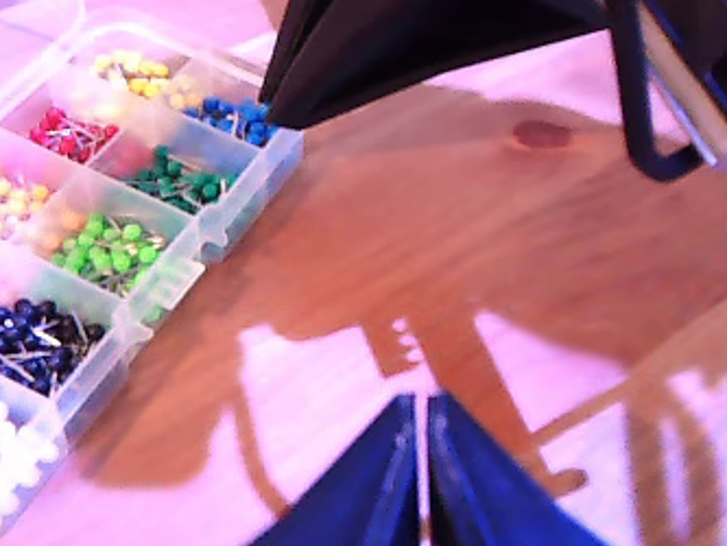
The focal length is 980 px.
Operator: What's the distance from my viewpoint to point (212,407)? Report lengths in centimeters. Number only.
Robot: 20.8
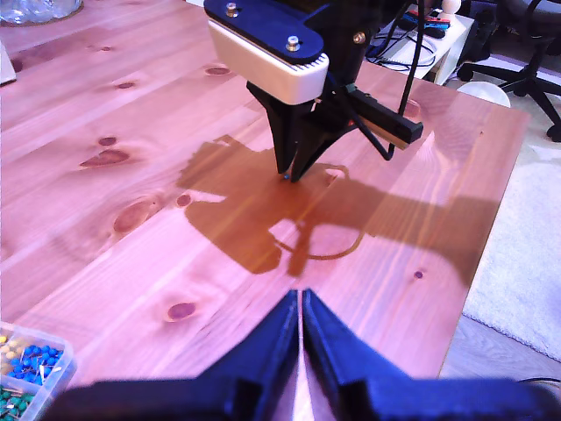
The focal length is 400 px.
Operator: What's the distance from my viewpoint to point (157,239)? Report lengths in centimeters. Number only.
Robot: 29.0
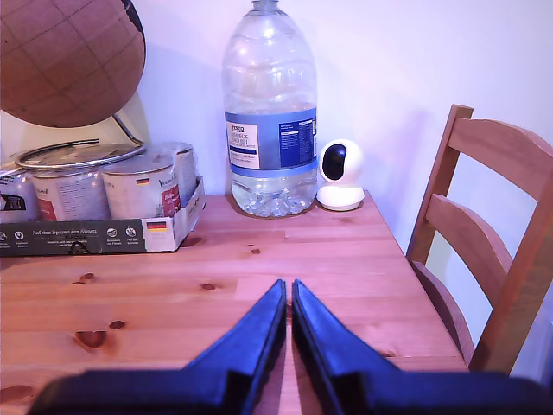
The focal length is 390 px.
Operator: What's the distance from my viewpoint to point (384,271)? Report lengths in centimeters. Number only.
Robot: 45.6
